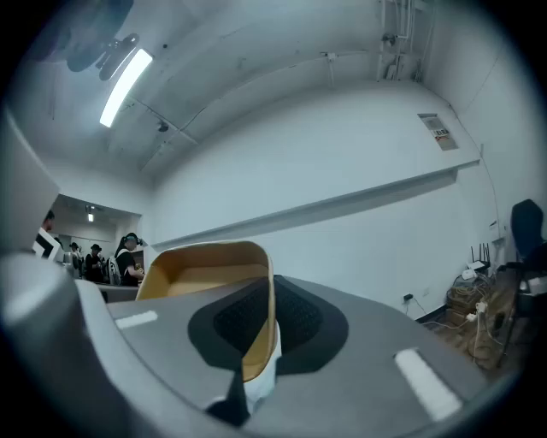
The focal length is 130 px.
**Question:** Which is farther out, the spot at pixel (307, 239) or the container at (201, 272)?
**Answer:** The spot at pixel (307, 239).

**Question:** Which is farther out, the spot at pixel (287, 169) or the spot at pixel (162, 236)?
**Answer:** The spot at pixel (162, 236).

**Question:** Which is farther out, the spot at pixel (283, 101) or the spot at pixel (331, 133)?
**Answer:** The spot at pixel (283, 101).

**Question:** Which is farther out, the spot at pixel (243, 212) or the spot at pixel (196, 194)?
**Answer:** The spot at pixel (196, 194).

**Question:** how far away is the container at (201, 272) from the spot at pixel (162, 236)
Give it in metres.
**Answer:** 2.67 m.

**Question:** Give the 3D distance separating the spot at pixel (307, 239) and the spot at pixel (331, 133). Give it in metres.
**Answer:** 1.17 m.

